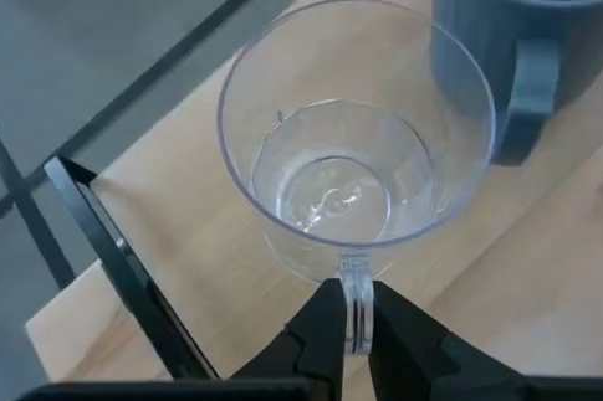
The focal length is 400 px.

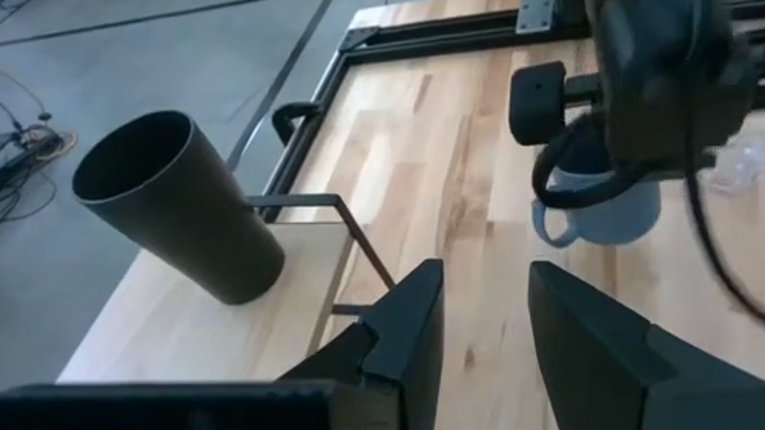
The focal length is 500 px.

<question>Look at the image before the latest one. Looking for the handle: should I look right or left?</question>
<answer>right</answer>
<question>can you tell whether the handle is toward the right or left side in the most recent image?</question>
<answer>right</answer>
